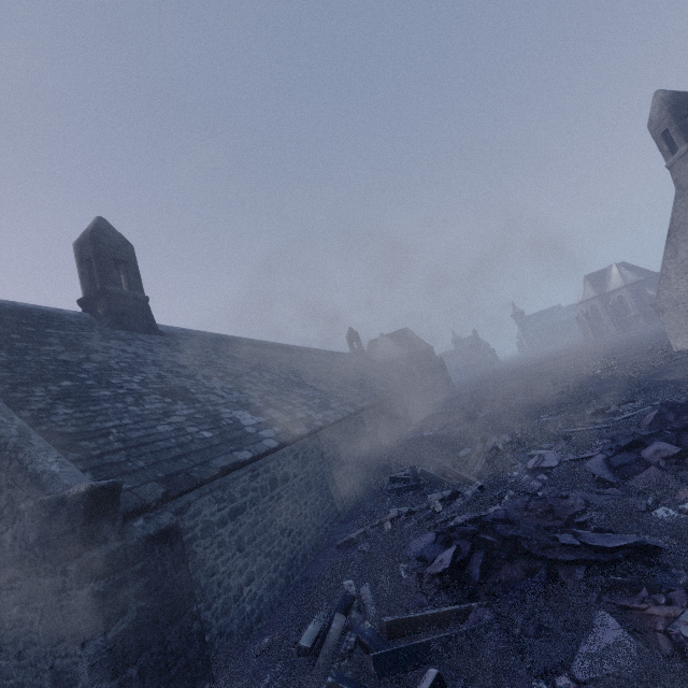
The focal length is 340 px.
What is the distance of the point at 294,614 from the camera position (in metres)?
5.46

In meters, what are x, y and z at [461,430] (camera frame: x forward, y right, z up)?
(17.25, 5.90, -4.34)

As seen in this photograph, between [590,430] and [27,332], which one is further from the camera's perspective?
[590,430]

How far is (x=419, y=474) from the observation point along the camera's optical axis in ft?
33.6

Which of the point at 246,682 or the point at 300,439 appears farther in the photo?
the point at 300,439

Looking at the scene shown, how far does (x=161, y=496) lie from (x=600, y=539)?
6083 millimetres

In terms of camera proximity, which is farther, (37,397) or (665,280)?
(665,280)

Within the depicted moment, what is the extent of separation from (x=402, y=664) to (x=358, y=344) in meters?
43.5

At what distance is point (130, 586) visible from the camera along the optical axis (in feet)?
13.1

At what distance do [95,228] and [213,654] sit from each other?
13893mm

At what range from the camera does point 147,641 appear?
3963 millimetres

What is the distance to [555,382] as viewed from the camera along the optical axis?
2580cm

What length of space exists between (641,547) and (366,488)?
9812 millimetres

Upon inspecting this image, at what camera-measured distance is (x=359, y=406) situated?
1591cm

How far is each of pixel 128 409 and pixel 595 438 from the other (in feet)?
37.7

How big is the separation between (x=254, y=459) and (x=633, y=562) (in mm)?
6285

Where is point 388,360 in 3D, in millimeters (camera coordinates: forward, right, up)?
(52375, 6792, -2537)

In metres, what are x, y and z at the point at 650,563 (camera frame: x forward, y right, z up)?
(4.20, 3.75, -2.69)

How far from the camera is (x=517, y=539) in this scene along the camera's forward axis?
15.8 feet

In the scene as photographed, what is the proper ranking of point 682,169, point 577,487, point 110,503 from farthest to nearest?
point 682,169 > point 577,487 > point 110,503

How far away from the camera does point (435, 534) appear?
6285 mm

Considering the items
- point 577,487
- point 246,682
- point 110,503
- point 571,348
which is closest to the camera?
point 110,503

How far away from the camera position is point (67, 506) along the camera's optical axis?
3848 mm
